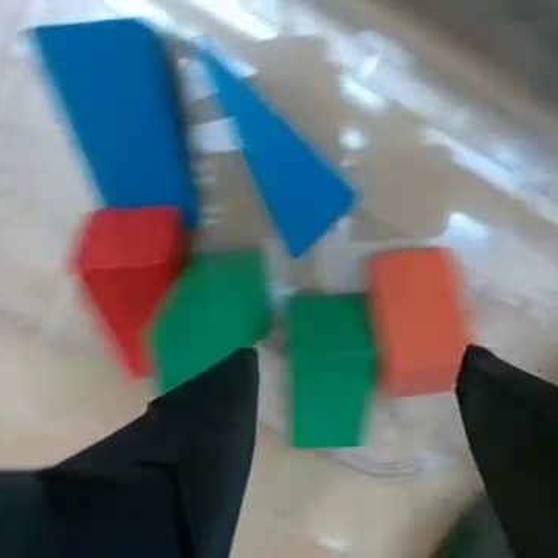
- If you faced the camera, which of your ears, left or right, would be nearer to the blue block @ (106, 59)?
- right
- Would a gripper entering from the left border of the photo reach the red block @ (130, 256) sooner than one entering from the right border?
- yes
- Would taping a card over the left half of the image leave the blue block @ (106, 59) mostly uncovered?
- no
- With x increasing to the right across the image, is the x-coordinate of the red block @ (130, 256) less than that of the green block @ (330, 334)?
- yes
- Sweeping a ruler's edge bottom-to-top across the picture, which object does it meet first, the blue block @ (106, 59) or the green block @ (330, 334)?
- the green block
